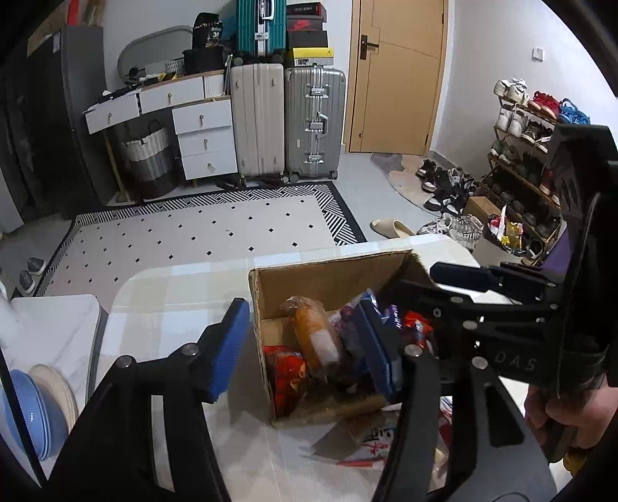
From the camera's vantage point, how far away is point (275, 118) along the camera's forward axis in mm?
1495

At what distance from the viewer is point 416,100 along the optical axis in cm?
217.8

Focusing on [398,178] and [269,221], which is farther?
[398,178]

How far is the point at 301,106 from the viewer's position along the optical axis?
4.749 feet

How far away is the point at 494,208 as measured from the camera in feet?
4.522

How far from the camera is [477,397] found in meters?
0.050

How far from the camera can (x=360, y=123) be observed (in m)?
2.296

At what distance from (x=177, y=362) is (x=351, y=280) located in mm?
256

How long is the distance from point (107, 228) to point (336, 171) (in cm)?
193.6

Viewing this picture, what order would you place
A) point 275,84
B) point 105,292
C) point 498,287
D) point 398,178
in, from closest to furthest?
point 498,287 → point 105,292 → point 275,84 → point 398,178

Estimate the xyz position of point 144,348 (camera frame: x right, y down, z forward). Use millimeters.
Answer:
(-243, 159, 274)

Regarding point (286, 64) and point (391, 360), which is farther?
point (286, 64)

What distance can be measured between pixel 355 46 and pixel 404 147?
137.7cm

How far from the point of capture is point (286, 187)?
1.797 m

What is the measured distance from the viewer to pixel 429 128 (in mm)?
2451

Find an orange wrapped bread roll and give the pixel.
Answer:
(311, 331)

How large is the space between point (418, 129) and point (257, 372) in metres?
3.050

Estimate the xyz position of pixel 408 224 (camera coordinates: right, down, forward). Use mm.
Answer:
(699, -131, 1496)

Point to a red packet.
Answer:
(286, 370)
